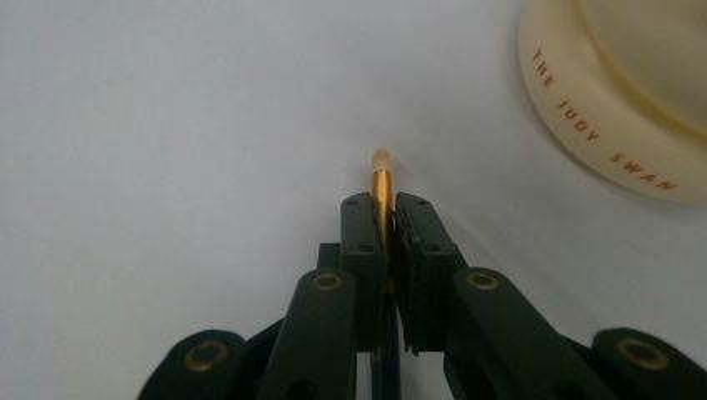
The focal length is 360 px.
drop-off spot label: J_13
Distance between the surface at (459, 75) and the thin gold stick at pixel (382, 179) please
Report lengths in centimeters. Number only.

5.6

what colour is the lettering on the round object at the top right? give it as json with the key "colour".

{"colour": "red"}

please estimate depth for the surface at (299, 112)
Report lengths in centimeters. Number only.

12.5

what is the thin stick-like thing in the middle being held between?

it's held between the two jaws of the gripper.

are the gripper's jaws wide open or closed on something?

the jaws are closed on a thin stick-like object.

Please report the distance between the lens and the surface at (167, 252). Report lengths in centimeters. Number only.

11.6

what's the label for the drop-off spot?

the drop-off spot is labelled J_13.

